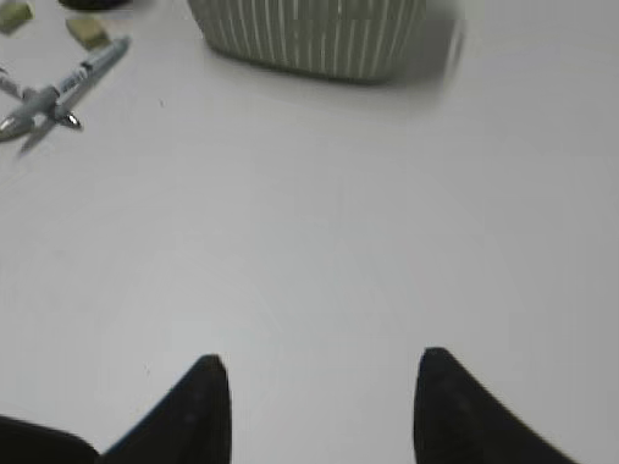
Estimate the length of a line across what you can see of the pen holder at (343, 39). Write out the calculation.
Physical size ~ 17.3 cm
Edges: (206, 40), (410, 40)
Apparent size = 410 - 206 = 204 px
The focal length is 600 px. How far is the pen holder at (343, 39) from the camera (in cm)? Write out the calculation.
Depth = focal length * physical size / apparent size = 600 * 17.3 / 204 = 50.9 cm
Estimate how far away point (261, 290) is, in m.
0.398
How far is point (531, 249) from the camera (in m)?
0.424
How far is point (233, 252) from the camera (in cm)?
41.4
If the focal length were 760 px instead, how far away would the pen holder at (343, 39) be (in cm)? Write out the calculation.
Depth = focal length * physical size / apparent size = 760 * 17.3 / 204 = 64.5 cm
